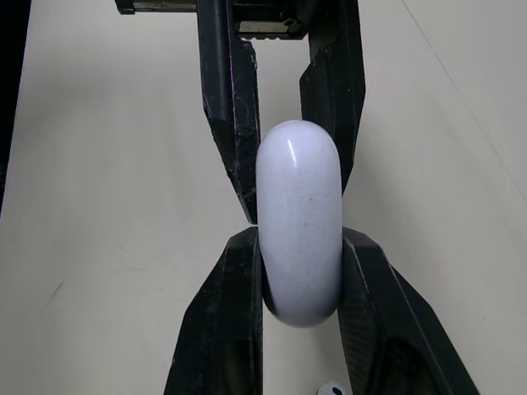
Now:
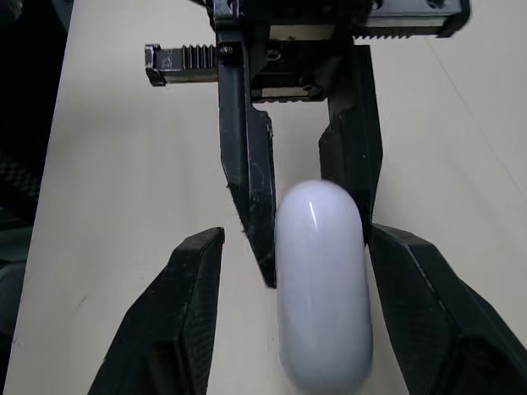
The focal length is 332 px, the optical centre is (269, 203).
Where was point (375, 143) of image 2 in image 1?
moved
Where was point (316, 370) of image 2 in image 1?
moved
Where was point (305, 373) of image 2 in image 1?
moved
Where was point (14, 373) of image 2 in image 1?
out of view
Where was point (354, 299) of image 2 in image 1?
moved
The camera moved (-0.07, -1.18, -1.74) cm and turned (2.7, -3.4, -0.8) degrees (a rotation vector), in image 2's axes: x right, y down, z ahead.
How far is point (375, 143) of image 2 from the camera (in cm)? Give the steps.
Same point in image 1: it moved, so can't triangulate
Depth by eye ≈ 10.4 cm
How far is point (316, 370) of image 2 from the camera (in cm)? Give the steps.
Same point in image 1: it moved, so can't triangulate
Depth by eye ≈ 7.4 cm
